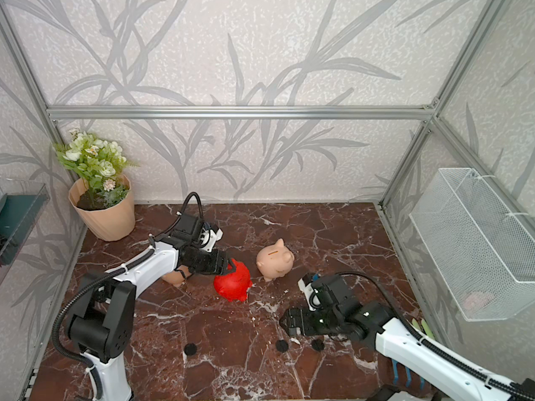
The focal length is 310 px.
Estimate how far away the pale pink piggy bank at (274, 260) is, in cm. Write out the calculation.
Real span ~ 12.0 cm
Edges: (258, 271), (290, 249)
Span in pixels = sqrt((290 - 258)**2 + (271 - 249)**2) = 39 px
Distance = focal length * real span / span in pixels = 310 * 12.0 / 39 = 95.4 cm
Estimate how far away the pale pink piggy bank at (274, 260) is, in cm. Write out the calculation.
Real span ~ 10.7 cm
Edges: (264, 246), (284, 274)
Span in pixels = sqrt((284 - 264)**2 + (274 - 246)**2) = 34 px
Distance = focal length * real span / span in pixels = 310 * 10.7 / 34 = 97.6 cm
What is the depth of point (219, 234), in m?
0.897
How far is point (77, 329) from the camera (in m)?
0.504
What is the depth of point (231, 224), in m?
1.163
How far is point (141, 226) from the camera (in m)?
1.158
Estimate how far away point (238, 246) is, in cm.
110.1
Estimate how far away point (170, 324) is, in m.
0.916
